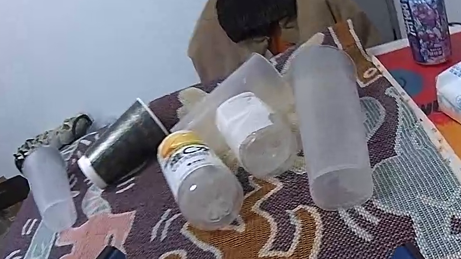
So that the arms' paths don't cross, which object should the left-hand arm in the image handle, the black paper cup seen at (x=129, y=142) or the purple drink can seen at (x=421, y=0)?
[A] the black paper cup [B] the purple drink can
[A] the black paper cup
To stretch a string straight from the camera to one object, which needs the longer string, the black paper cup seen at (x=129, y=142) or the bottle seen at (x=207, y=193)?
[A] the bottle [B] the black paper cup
[B] the black paper cup
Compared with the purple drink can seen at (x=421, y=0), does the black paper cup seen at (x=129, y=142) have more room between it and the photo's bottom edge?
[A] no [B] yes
[A] no
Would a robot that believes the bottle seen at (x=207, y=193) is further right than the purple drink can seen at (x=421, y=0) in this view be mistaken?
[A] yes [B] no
[A] yes
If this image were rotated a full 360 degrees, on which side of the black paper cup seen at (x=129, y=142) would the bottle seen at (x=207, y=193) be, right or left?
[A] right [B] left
[A] right
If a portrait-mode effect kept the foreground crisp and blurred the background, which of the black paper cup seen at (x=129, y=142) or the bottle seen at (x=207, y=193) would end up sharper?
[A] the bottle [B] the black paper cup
[A] the bottle
